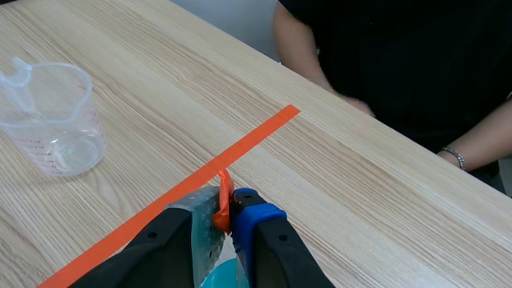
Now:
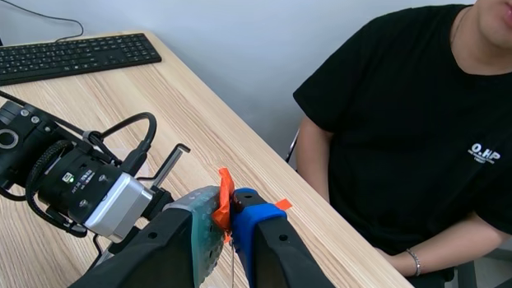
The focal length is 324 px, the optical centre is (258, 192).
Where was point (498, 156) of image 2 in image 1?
out of view
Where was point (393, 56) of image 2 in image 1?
out of view
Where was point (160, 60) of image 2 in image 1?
out of view
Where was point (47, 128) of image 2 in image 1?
out of view
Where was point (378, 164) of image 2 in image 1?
[394, 48]
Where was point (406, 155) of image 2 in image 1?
[430, 25]
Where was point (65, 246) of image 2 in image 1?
[5, 212]
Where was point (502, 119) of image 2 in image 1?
out of view
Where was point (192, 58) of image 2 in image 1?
out of view
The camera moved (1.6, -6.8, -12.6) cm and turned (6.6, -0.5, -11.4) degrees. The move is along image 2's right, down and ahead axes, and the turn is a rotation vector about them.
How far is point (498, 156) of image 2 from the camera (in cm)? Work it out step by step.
In image 1: out of view, so can't triangulate
Estimated depth ≈ 56.5 cm
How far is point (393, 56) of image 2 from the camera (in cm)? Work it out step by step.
In image 1: out of view, so can't triangulate
Estimated depth ≈ 59.9 cm
